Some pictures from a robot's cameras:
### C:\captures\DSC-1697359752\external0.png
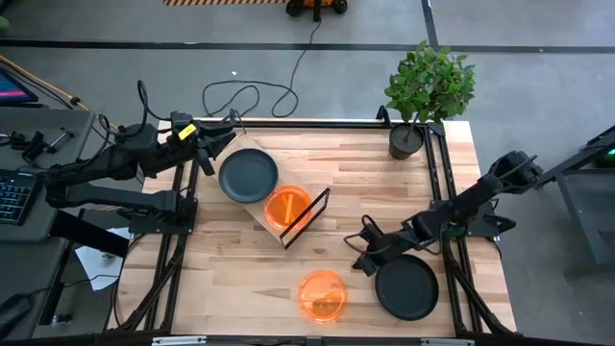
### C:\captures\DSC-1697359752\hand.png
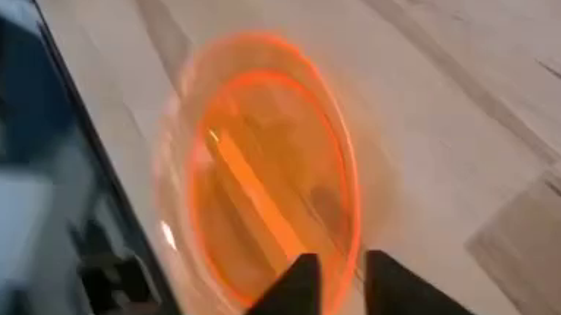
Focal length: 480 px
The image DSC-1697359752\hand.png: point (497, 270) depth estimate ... 6.3 inches
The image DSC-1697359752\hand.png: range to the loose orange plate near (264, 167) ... 9.6 inches
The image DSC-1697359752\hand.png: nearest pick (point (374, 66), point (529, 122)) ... point (529, 122)
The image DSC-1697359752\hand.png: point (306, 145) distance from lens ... 8.8 inches
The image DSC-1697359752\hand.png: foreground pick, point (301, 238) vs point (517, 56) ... point (517, 56)
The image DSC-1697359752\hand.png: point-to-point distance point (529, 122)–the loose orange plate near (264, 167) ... 5.1 inches
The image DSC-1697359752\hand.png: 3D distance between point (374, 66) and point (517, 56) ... 2.2 inches
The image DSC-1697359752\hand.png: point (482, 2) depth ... 6.3 inches
